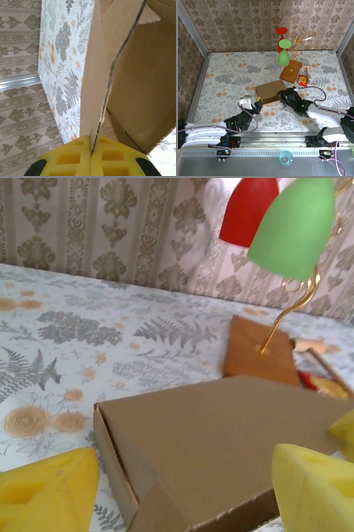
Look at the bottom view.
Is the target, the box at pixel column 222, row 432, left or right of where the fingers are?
Right
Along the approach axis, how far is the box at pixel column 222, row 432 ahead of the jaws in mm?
95 mm
